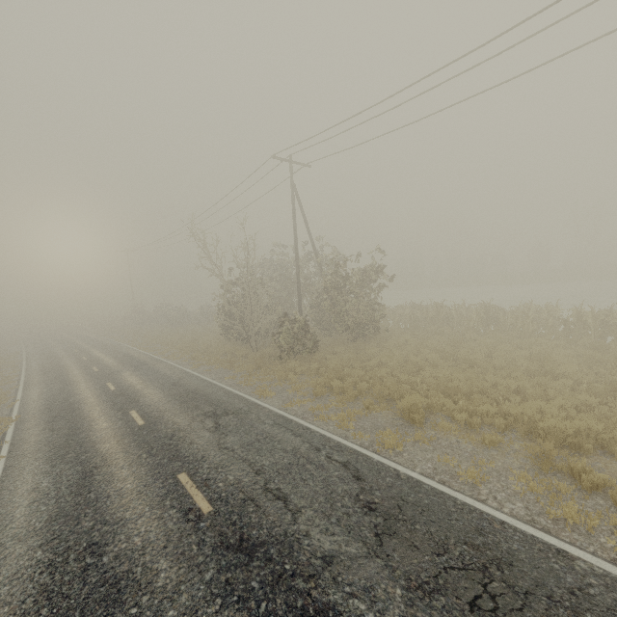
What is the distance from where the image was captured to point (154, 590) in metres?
4.62

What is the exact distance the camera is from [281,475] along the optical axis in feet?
22.8

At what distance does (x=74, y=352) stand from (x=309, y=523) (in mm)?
30909

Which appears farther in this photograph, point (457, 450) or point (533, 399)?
point (533, 399)

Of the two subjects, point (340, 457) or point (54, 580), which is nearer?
point (54, 580)

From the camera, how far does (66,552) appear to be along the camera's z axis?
5566 millimetres

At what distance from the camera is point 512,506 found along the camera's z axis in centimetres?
565

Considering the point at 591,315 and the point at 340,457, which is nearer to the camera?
the point at 340,457

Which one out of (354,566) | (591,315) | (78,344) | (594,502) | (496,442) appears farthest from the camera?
(78,344)

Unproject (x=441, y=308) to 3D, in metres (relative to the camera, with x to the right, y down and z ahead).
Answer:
(8.67, 0.03, 20.17)

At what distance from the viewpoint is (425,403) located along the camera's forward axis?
354 inches

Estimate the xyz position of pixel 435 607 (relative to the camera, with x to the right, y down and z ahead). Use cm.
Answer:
(162, 382, 394)

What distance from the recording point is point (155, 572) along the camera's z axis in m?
4.92

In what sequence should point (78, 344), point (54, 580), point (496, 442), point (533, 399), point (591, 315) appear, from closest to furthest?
1. point (54, 580)
2. point (496, 442)
3. point (533, 399)
4. point (591, 315)
5. point (78, 344)

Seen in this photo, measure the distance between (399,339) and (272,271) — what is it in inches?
564

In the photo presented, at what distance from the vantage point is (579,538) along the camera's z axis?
16.0 feet

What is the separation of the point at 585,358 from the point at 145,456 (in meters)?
15.5

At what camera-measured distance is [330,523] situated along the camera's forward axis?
5445 millimetres

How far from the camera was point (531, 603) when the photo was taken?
12.7ft

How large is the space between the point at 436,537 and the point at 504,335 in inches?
562

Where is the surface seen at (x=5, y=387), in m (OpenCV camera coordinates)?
(-19.09, 4.95, 19.42)

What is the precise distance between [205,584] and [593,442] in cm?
843
